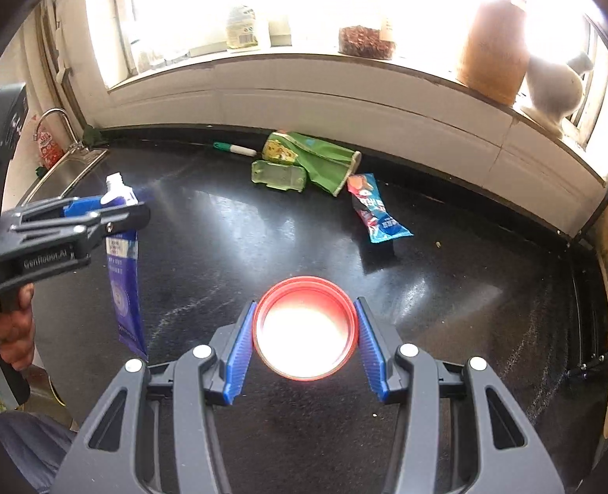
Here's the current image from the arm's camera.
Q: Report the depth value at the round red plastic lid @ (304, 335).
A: About 0.117 m.
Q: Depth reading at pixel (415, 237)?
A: About 0.282 m.
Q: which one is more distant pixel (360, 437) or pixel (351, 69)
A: Pixel (351, 69).
